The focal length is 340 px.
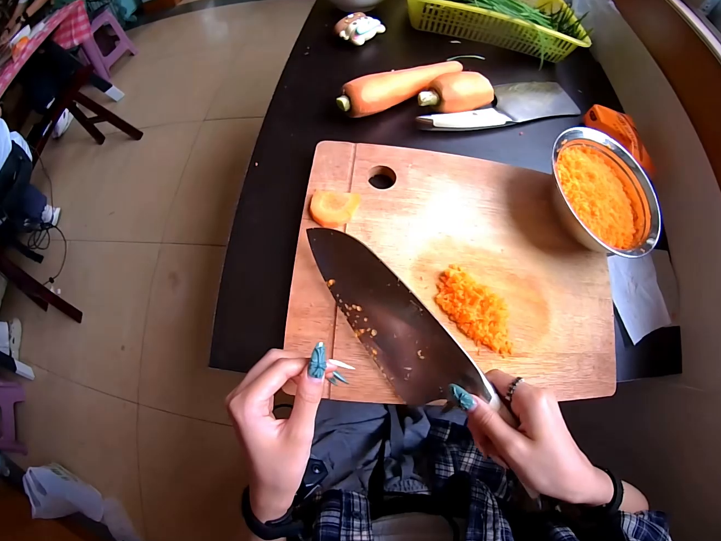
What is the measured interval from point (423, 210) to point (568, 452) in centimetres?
25.4

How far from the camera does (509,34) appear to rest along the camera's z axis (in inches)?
16.30

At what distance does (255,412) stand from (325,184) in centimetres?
22.7

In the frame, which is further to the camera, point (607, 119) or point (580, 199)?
point (607, 119)

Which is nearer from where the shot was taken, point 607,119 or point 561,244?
point 561,244

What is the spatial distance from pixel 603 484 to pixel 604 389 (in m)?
0.118

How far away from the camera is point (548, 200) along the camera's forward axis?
336mm

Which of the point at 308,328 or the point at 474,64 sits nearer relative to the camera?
the point at 308,328

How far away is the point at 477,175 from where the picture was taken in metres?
0.344

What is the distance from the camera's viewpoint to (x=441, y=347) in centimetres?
24.6

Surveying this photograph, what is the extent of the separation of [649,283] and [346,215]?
39.3 centimetres

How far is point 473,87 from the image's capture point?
0.356m

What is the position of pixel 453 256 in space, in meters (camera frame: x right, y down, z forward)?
(0.088, -0.014, 0.314)

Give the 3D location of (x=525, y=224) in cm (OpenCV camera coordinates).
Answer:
(17.4, -5.0, 32.6)

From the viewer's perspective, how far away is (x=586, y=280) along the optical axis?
0.314 m

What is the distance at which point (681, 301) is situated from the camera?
0.316m

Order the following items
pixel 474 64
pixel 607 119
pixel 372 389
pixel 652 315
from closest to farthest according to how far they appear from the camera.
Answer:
1. pixel 372 389
2. pixel 652 315
3. pixel 607 119
4. pixel 474 64

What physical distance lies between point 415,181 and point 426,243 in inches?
2.84

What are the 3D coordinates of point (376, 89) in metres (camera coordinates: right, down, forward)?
(0.015, -0.207, 0.347)

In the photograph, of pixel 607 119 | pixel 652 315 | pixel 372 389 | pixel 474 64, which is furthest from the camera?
pixel 474 64

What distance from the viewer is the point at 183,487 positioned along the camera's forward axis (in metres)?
0.919

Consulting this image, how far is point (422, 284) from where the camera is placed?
1.000ft

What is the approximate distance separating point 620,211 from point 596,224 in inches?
2.07
